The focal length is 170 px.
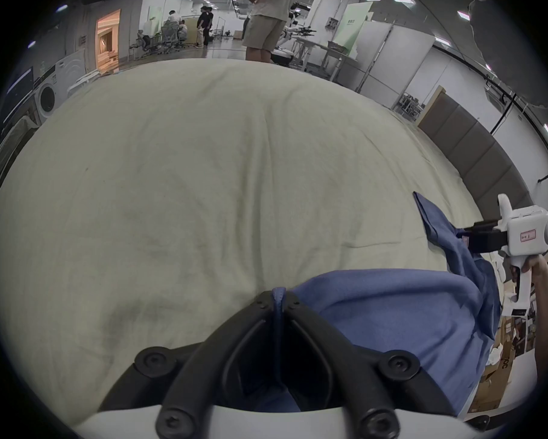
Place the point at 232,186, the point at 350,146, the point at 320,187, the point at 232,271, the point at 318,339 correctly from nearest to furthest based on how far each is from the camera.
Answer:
the point at 318,339, the point at 232,271, the point at 232,186, the point at 320,187, the point at 350,146

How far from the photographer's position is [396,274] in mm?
119

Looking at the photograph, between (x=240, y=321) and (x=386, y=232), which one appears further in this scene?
(x=386, y=232)

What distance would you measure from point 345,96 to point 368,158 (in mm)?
425

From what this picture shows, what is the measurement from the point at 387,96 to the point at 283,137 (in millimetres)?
2983

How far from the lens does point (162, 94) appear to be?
0.676ft

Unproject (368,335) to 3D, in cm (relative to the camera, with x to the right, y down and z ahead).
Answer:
(6.9, 8.7, 9.5)

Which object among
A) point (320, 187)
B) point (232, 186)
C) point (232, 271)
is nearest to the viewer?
point (232, 271)

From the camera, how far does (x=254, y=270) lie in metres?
0.102

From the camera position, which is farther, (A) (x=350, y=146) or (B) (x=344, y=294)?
(A) (x=350, y=146)

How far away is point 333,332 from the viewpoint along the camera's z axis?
6.2 cm

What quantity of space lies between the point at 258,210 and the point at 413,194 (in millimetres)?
251

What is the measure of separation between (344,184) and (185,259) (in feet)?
0.527

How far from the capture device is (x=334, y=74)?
2.524 m

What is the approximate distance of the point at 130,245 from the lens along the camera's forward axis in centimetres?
8.8

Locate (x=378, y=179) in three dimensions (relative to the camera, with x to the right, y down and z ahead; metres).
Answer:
(0.139, -0.053, 0.198)

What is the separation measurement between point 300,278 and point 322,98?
0.430m

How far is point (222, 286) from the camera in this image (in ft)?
0.301

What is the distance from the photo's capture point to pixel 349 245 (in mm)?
130

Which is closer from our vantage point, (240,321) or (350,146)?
(240,321)

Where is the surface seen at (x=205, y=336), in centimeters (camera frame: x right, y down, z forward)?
(-3.8, 6.3, 7.4)

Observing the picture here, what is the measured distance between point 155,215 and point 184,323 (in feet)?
0.245

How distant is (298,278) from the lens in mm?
105
